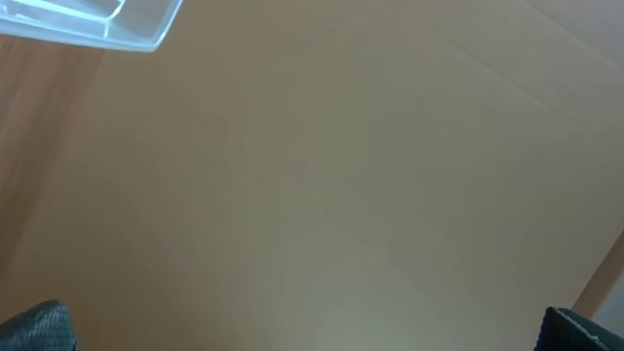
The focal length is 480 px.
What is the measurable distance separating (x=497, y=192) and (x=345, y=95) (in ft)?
0.799

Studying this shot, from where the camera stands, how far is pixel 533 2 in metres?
0.588

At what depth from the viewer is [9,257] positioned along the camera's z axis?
0.598 meters

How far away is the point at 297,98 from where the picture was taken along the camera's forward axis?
1.939 feet

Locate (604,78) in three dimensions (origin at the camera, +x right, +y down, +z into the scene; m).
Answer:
(0.380, -0.126, 0.618)

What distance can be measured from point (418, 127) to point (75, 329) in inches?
20.68

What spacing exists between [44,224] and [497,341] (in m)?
0.636

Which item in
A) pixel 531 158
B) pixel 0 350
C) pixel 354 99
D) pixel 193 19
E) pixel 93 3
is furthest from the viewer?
pixel 531 158

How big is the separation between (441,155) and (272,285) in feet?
0.924

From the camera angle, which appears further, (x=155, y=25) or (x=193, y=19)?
(x=193, y=19)

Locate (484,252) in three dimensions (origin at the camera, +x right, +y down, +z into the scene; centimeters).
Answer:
(23.5, 10.5, 66.2)

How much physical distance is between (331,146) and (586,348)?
533mm

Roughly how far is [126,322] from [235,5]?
43.8 centimetres

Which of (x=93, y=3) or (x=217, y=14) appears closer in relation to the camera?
(x=93, y=3)

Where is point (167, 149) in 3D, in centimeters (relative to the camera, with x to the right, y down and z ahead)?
(-18.0, -3.3, 59.3)

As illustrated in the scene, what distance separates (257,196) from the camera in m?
0.616

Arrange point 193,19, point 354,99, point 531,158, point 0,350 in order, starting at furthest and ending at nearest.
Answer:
point 531,158 > point 354,99 > point 193,19 > point 0,350

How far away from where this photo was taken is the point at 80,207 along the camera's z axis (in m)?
0.601

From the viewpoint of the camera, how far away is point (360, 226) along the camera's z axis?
63.6cm

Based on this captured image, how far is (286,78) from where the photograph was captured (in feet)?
1.919

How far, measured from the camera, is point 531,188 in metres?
0.646

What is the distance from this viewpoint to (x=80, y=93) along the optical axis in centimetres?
55.1
